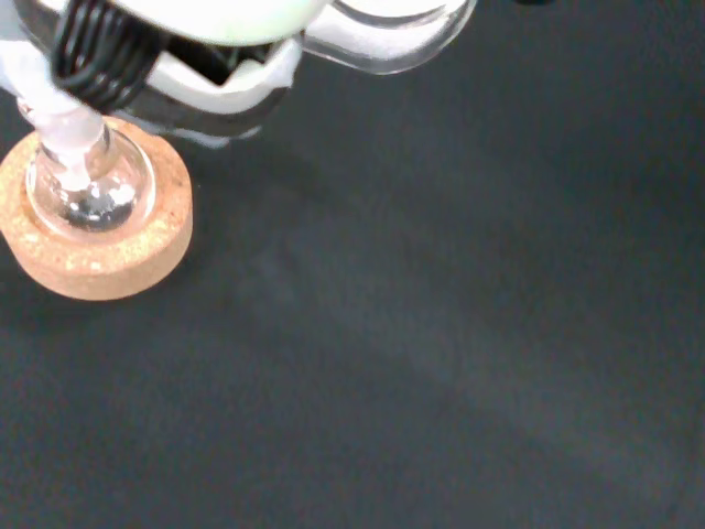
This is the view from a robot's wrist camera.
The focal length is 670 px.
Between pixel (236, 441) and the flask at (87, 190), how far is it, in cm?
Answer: About 11.9 centimetres.
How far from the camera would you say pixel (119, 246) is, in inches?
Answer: Roughly 11.0 inches.
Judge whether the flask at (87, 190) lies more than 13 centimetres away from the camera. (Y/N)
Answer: Y
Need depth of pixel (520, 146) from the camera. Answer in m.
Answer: Maybe 0.384 metres.
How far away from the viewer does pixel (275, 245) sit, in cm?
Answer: It's roughly 32.4 centimetres from the lens.
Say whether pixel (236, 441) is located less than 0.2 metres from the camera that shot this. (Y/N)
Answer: N
